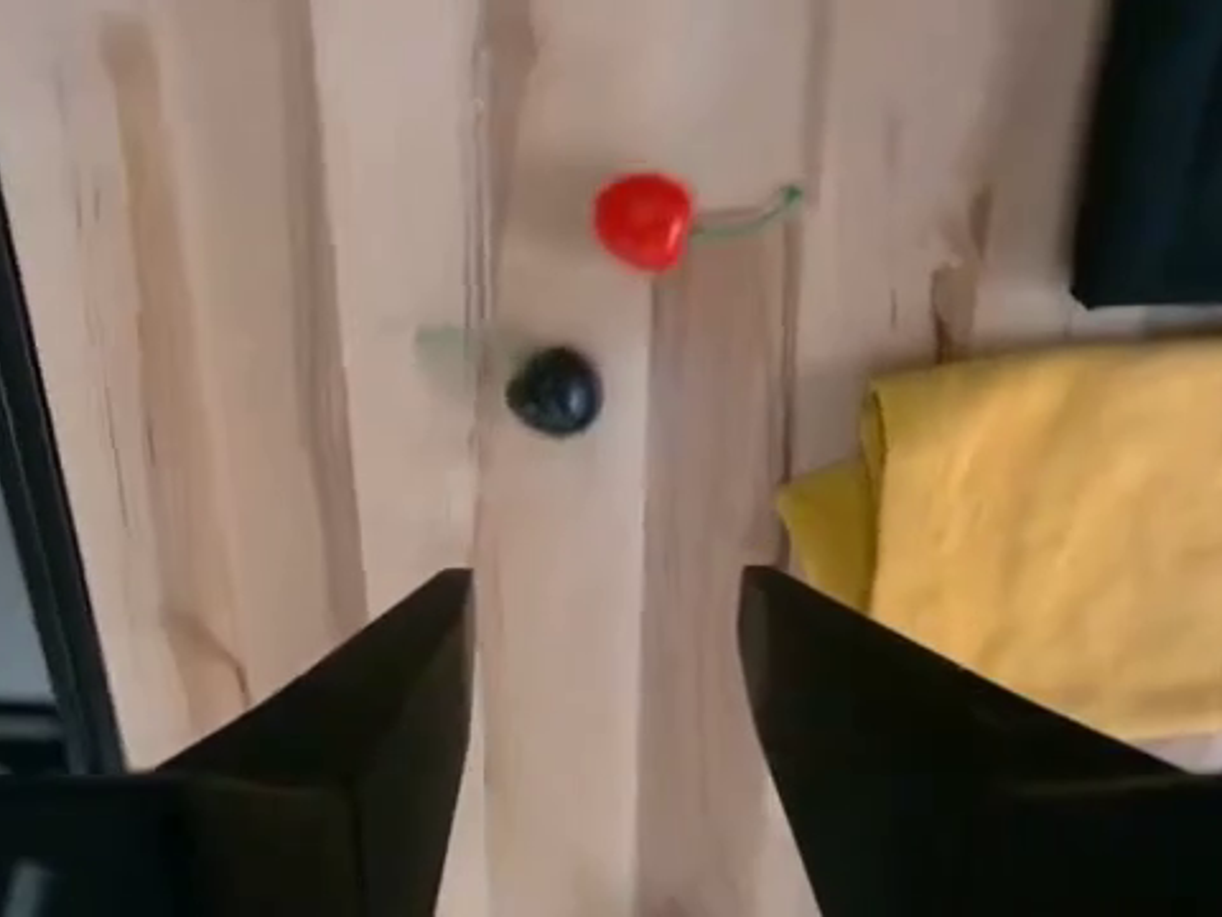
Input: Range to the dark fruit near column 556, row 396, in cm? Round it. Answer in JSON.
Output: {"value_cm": 22}
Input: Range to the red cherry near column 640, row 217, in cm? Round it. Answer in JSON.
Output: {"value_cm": 20}
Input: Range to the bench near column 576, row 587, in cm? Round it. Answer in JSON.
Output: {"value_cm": 26}
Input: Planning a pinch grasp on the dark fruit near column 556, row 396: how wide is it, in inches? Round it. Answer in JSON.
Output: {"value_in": 1}
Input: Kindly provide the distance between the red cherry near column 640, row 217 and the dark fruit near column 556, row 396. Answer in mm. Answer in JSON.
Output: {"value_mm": 50}
